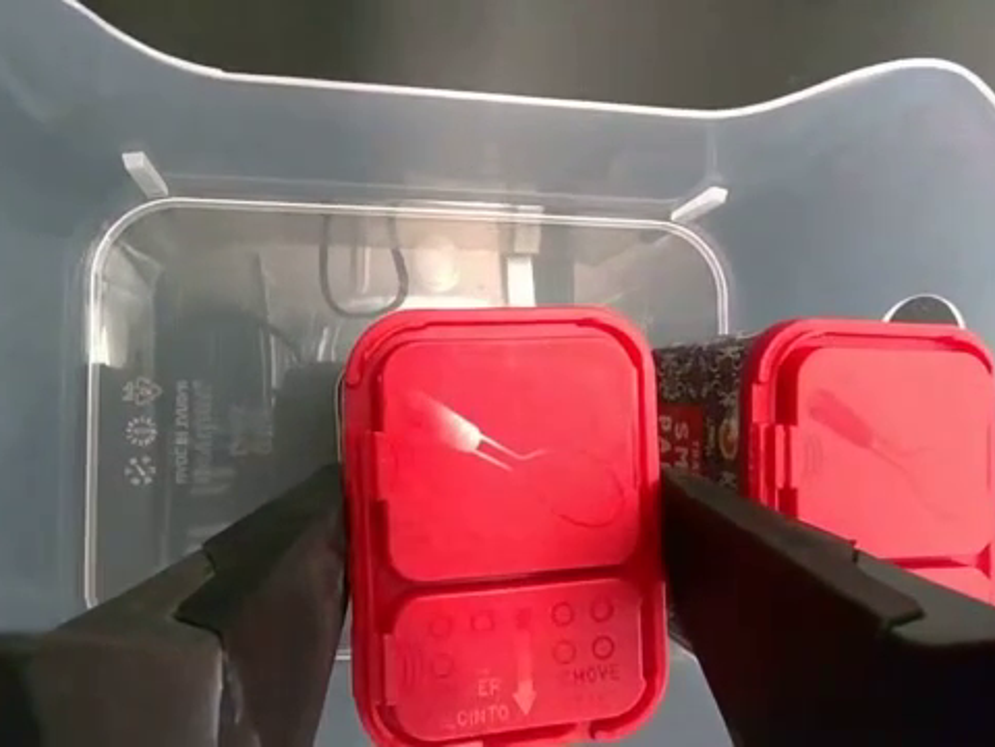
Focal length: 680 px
In my own camera frame, to point at the red boxy spice container near (500, 401) I have to go up.
From the viewpoint of this photo, the red boxy spice container near (500, 401) is 9.4 cm away.
To line the gripper up with the red boxy spice container near (500, 401), it needs to move 0.3 cm left.
